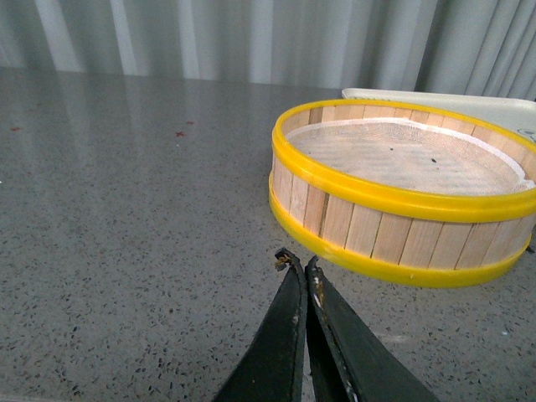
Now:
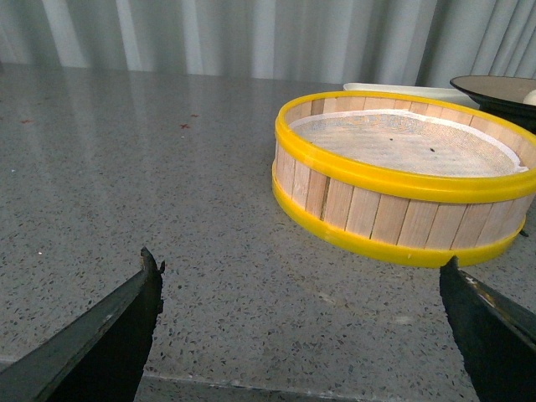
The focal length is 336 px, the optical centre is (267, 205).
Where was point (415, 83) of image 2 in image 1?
[415, 86]
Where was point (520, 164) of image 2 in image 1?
[525, 177]
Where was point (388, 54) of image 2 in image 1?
[386, 59]
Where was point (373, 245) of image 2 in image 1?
[374, 265]
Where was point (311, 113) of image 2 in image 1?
[309, 122]
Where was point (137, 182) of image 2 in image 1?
[129, 194]
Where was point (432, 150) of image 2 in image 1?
[434, 160]
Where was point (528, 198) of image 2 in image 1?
[534, 215]
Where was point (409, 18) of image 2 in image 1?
[408, 22]
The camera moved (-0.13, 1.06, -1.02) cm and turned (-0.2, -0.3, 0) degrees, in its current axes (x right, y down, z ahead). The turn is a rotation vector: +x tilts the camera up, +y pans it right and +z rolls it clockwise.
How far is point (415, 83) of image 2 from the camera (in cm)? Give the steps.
Same point in image 1: (415, 86)
Lens distortion: small
With the camera's turn undone = (415, 86) rotated by (0.2, 0.3, 0) degrees = (417, 84)
Disparity in x = 417 - 415 = 2 px, too small to triangulate
Depth ~ 73.5 cm
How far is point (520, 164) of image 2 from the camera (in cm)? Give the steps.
Same point in image 1: (525, 177)
Lens distortion: small
With the camera's turn undone = (525, 177) rotated by (0.2, 0.3, 0) degrees = (528, 176)
Disparity in y = 176 - 164 = 12 px
Pixels from centre = 176 - 205 = -29 px
Depth = (focal length * move down - pixels from centre * move ahead) / disparity = (336 * 1.06 - (-29) * (-1.02)) / 12 = (356.16 - 29.58) / 12 = 326.58 / 12 = 27.2 cm
